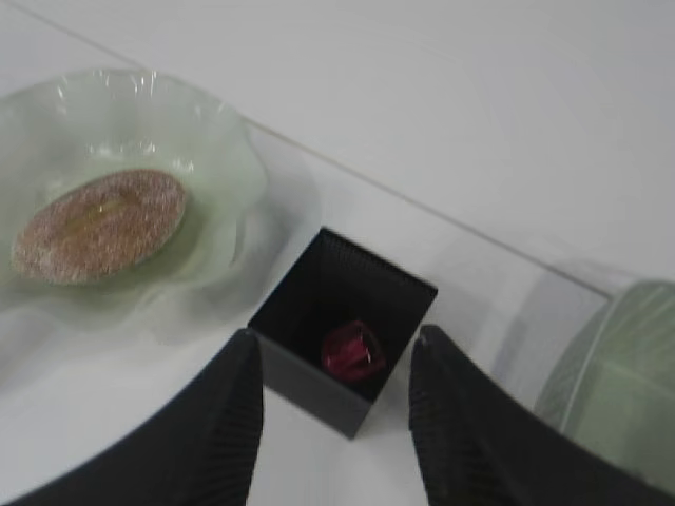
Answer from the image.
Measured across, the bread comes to 0.06 m.
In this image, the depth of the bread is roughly 0.33 m.
